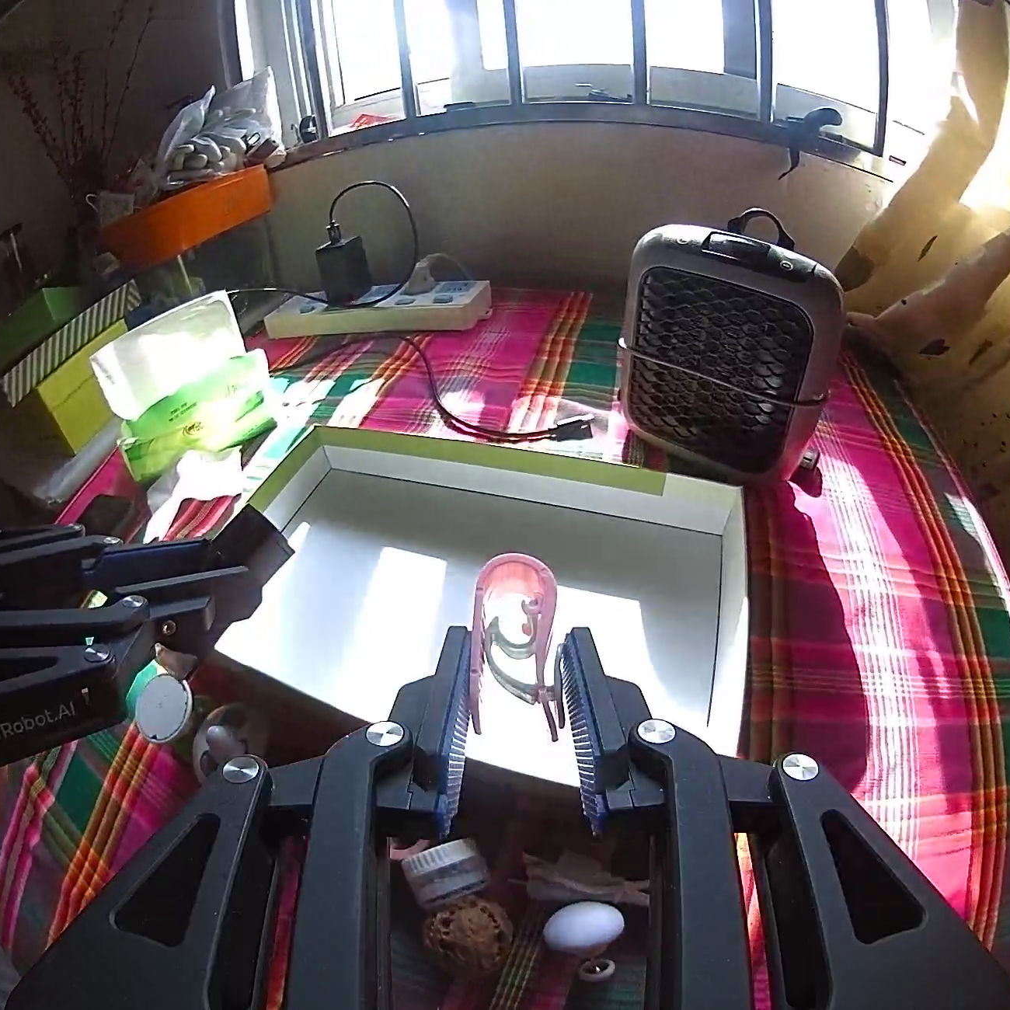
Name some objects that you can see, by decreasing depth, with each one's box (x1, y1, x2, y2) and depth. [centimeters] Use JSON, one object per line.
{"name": "black power adapter", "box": [315, 221, 373, 307], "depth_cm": 42.2}
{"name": "white power strip", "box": [265, 281, 491, 339], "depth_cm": 40.4}
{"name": "orange plastic tray", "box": [101, 165, 273, 270], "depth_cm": 37.8}
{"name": "green tissue pack", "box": [120, 350, 275, 482], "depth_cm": 30.2}
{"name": "white shallow box", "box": [218, 427, 748, 785], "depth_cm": 24.5}
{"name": "gray portable heater", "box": [621, 210, 845, 484], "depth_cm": 20.0}

